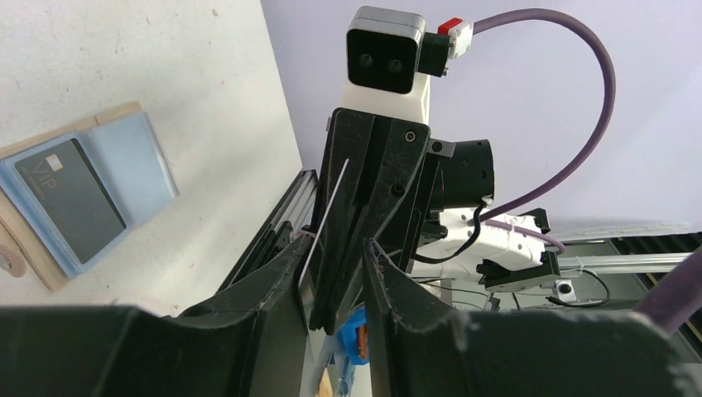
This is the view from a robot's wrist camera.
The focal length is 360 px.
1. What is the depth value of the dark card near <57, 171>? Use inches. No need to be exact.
I'd say 10 inches.
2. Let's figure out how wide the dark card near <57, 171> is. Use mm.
Close to 47 millimeters.
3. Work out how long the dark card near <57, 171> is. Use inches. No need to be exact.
3 inches, roughly.
